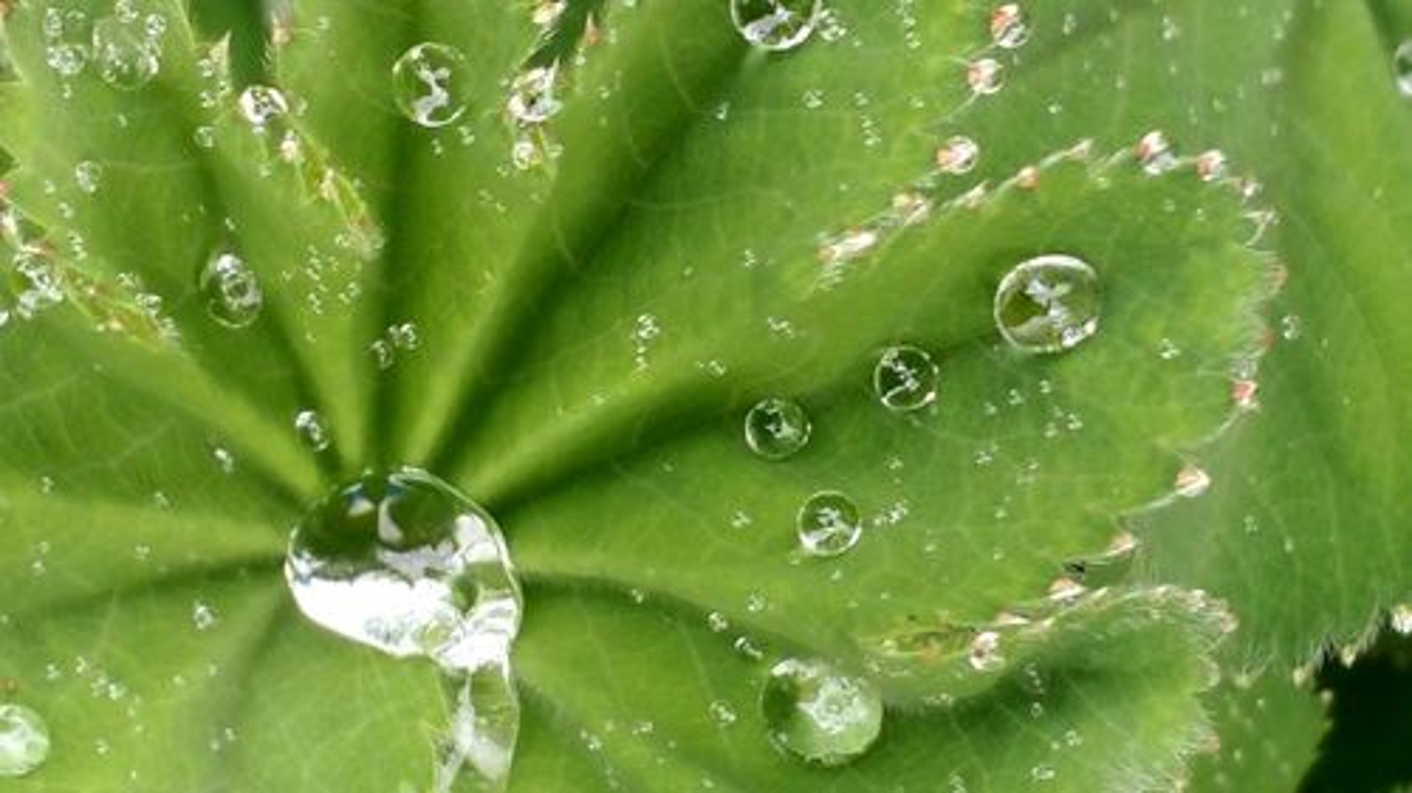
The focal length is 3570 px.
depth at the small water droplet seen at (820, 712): 17 centimeters.
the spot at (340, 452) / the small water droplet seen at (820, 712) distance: 3 centimeters.
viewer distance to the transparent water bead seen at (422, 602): 17 centimeters.
